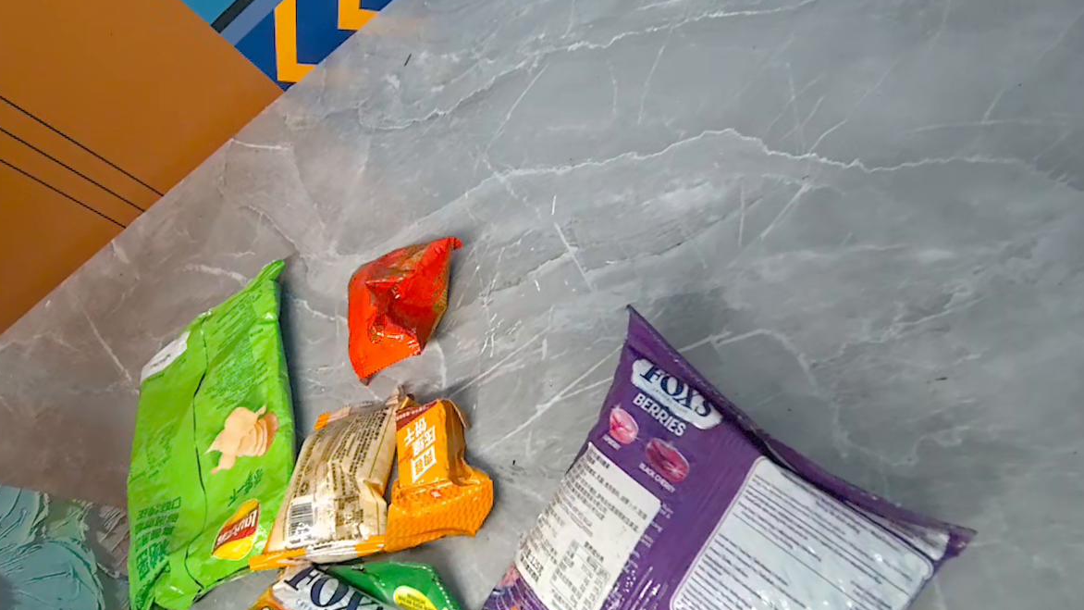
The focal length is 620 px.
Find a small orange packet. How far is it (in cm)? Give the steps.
Pixel: (397, 284)
Edge pixels: (348, 295), (440, 317)
Apparent size = sqrt((440 - 348)^2 + (317 - 295)^2) = 95 px
Actual size ≈ 5.5 cm
Depth = focal length * actual size / apparent size = 620 * 5.5 / 95 = 35.9 cm
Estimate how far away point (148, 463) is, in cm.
46.2
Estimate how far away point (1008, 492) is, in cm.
20.5
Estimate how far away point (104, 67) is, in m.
0.586
